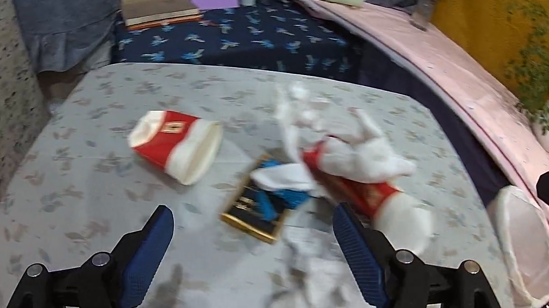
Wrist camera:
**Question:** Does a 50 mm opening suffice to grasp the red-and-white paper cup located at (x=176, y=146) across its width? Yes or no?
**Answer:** No.

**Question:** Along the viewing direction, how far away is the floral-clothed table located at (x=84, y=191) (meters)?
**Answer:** I'd estimate 0.23 m.

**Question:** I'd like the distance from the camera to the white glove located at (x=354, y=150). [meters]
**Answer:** About 0.18 m.

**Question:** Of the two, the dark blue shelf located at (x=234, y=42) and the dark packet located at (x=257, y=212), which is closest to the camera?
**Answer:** The dark packet.

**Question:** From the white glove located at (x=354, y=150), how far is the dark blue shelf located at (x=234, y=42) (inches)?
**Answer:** Estimated: 19 in.

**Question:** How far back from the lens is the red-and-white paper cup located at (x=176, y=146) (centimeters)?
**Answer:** Roughly 24 cm.

